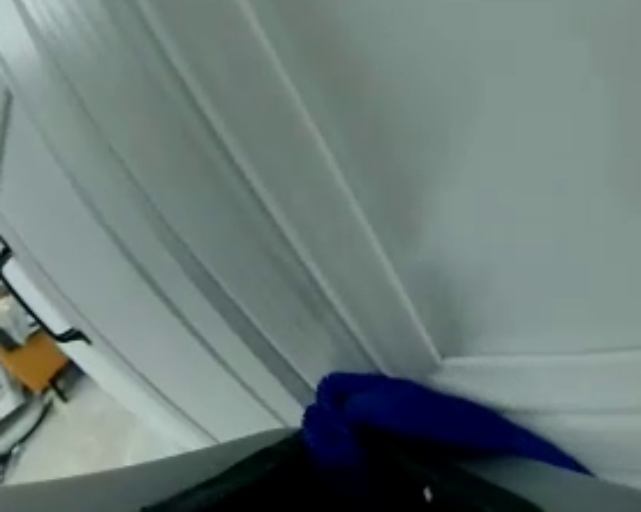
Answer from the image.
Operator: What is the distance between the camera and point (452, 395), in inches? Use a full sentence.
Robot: The picture puts point (452, 395) at a depth of 3.8 inches.
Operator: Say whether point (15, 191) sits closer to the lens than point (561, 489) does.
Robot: No.
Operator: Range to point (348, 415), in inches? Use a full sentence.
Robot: From the lens, point (348, 415) is about 3.9 inches away.
